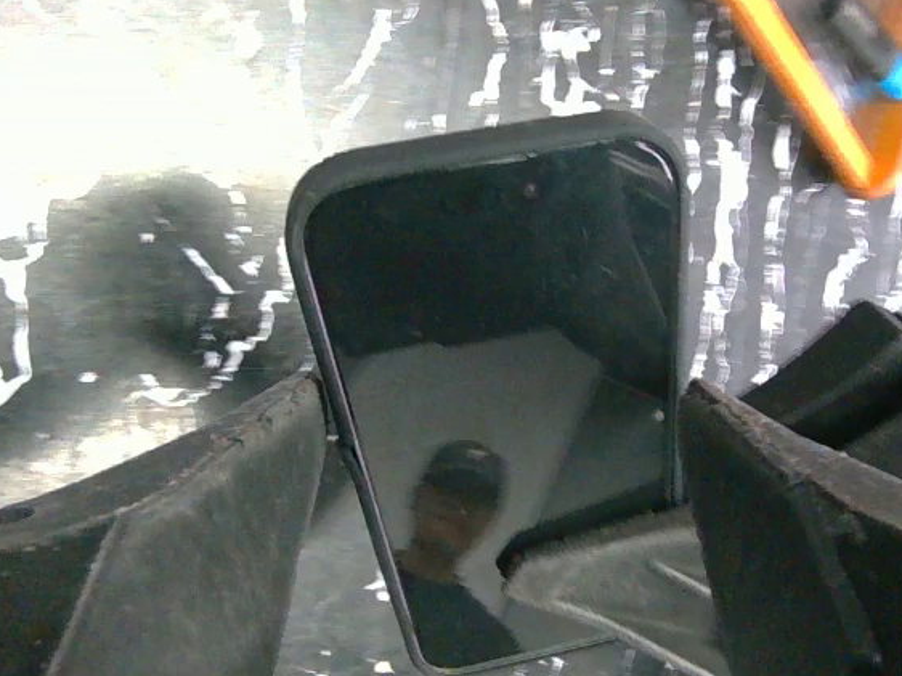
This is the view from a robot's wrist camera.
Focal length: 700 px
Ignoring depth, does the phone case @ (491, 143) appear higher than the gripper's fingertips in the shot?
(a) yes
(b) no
a
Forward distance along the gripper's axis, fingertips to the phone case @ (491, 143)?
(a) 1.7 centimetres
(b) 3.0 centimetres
a
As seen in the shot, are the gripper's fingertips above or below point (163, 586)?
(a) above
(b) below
a
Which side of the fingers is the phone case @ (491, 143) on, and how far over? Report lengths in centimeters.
left 0.1 centimetres
